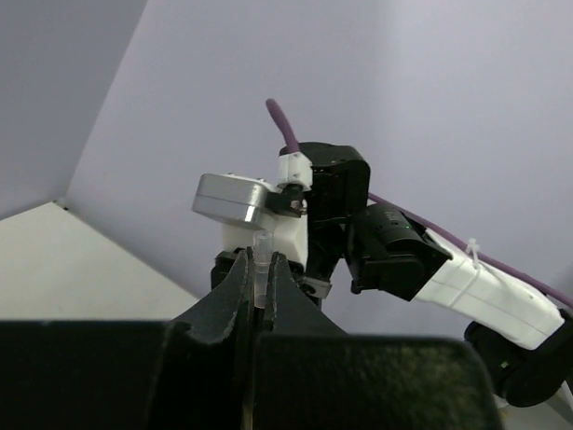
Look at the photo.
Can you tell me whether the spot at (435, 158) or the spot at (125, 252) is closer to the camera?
The spot at (435, 158)

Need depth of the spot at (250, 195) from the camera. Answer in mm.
About 206 mm

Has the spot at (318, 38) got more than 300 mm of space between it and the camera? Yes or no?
Yes

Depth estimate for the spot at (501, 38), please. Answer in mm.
About 602 mm

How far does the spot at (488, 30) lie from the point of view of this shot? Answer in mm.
About 601 mm

